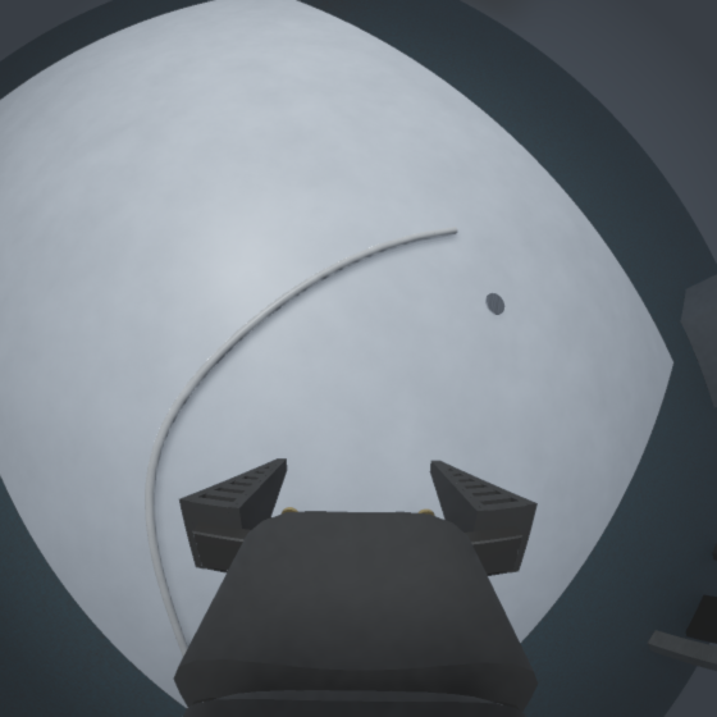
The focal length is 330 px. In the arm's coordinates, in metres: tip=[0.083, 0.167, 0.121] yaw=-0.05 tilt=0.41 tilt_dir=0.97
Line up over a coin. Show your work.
Coin: pixel (494, 304)
Spot straight below the gripper: (335, 458)
Offset right in the image ≈ 0.134 m
Offset up in the image ≈ 0.125 m
Image right, in the arm's axes = (cos(yaw), sin(yaw)) = (cos(-0.05), sin(-0.05)) = (0.999, -0.050)
Image up, in the arm's axes = (-sin(yaw), cos(yaw)) = (0.050, 0.999)
Move = offset right × image right + offset up × image up = 0.134 × (0.999, -0.050) + 0.125 × (0.050, 0.999) = (0.140, 0.118) m
Target = tip + move = (0.083, 0.167) + (0.140, 0.118) = (0.223, 0.285) m
Distance to move = √(0.140² + 0.118²) = 0.183 m
Lined up before the move (within 0.02 m)? 0.183 ≥ 0.02, so no
